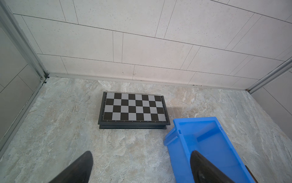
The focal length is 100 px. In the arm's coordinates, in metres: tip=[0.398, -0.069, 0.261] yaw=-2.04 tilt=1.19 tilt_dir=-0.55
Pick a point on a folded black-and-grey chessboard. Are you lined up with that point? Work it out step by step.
Folded black-and-grey chessboard: pixel (132, 107)
Spot straight below the gripper: (125, 176)
Offset right in the image ~ 0.003 m
Offset up in the image ~ 0.184 m
Image right, in the arm's axes = (cos(yaw), sin(yaw)) = (cos(-2.04), sin(-2.04)) = (-0.452, -0.892)
Image up, in the arm's axes = (-sin(yaw), cos(yaw)) = (0.892, -0.452)
Move = offset right * image right + offset up * image up = 0.003 * (-0.452, -0.892) + 0.184 * (0.892, -0.452) = (0.163, -0.086) m
New position = tip + move = (0.398, -0.069) + (0.163, -0.086) = (0.561, -0.155) m
Length of the move = sqrt(0.163**2 + (-0.086)**2) = 0.184 m
Lined up (within 0.02 m)? 0.184 >= 0.02, so no
